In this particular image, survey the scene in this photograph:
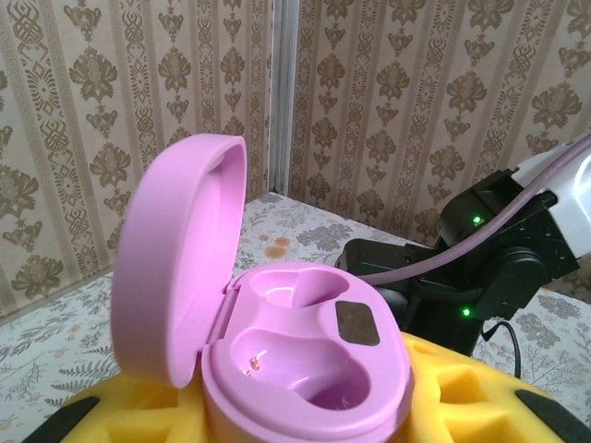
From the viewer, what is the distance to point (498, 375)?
6.7 cm

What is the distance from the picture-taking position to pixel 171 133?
0.65 metres

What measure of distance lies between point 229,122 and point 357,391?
2.479 feet

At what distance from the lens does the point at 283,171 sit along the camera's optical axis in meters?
0.93

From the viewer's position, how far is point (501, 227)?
22.8 cm

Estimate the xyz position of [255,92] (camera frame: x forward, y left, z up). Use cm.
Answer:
(79.8, 9.6, 28.8)

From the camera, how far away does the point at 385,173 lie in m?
0.79

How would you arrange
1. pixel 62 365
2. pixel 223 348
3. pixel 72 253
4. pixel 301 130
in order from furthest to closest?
pixel 301 130 > pixel 72 253 > pixel 62 365 > pixel 223 348

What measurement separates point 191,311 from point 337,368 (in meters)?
0.03

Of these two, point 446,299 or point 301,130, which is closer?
point 446,299

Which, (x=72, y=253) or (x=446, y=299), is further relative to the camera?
(x=72, y=253)

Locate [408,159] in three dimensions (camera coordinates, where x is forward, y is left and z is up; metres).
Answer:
(0.749, -0.229, 0.131)

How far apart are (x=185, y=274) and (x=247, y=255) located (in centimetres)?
58.8

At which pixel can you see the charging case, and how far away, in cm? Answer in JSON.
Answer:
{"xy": [305, 368], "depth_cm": 6.9}

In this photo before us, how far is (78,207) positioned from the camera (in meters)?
0.55

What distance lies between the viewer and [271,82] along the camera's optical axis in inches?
32.80

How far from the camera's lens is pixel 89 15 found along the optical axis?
0.48 m

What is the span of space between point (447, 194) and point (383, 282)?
1.780 feet

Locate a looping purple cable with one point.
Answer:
[434,261]
